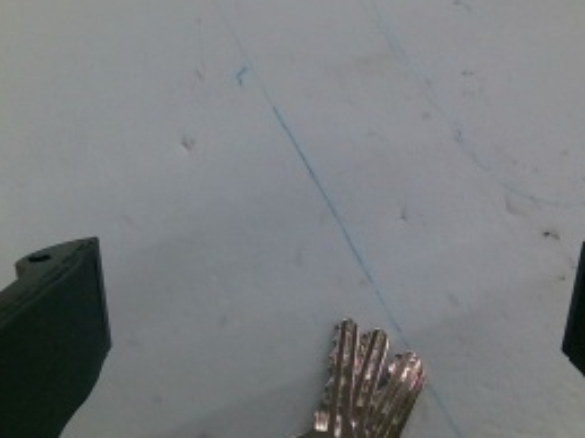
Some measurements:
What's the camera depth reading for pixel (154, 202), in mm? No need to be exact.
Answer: Approx. 150 mm.
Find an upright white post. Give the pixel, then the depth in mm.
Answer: Not in view.
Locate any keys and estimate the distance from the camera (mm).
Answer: (358, 412), 127 mm
